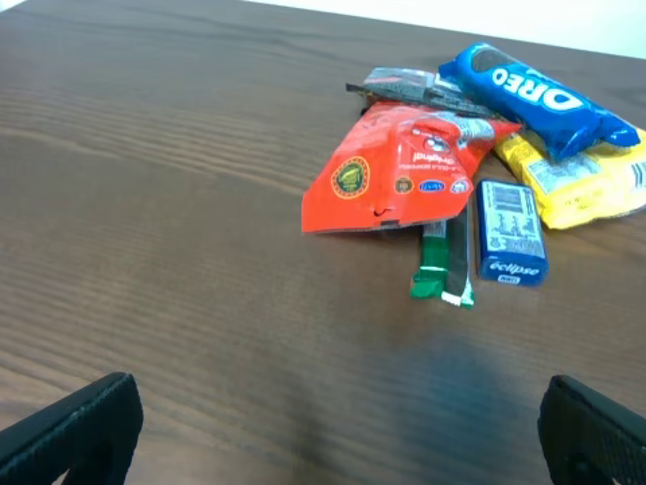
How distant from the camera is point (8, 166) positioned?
34.2 centimetres

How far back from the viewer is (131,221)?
0.306 metres

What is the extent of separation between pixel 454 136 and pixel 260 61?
27.3 centimetres

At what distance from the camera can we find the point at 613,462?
0.069m

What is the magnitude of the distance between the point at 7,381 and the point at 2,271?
0.080m

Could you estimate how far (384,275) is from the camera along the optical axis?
0.911ft

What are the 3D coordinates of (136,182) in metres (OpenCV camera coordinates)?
(-0.140, -0.045, 0.334)

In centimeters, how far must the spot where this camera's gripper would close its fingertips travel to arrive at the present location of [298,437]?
13.1

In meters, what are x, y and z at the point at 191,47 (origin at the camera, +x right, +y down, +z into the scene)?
(-0.146, -0.216, 0.489)

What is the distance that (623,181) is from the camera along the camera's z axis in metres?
0.290

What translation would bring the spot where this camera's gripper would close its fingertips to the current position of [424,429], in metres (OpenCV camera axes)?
(0.048, 0.058, 0.118)

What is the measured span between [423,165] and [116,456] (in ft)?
0.687

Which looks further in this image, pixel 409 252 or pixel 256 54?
pixel 256 54

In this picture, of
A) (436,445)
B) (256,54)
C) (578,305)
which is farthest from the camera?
(256,54)

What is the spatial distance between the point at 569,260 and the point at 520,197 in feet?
0.177

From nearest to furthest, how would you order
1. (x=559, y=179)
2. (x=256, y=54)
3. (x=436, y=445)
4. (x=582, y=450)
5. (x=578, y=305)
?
(x=582, y=450) < (x=436, y=445) < (x=578, y=305) < (x=559, y=179) < (x=256, y=54)

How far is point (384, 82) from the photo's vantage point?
0.378 m

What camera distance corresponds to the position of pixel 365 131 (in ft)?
0.971

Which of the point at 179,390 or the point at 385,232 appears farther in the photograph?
the point at 385,232

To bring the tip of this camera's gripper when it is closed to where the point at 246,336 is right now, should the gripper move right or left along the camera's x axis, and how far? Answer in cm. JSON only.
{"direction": "left", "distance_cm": 4.5}

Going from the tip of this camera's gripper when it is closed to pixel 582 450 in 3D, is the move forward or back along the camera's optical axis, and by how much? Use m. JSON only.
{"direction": "back", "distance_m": 0.018}

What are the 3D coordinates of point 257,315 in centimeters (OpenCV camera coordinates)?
(-3.8, 4.3, 25.6)

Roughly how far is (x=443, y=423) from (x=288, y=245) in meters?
0.144

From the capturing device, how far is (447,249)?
0.271 metres

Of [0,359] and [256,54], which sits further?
[256,54]

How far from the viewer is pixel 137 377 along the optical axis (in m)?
0.229

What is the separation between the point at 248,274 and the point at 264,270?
0.034 feet
